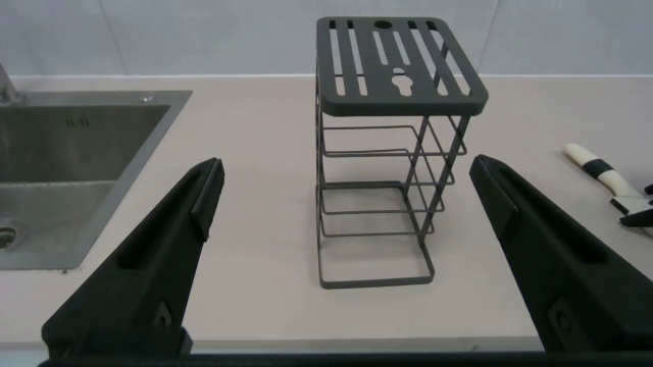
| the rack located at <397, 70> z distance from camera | 23.7 cm |
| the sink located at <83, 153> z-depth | 62.2 cm |
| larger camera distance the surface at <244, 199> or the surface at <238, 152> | The surface at <238, 152> |
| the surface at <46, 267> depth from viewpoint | 33.2 cm |
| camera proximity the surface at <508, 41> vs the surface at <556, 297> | The surface at <556, 297> |
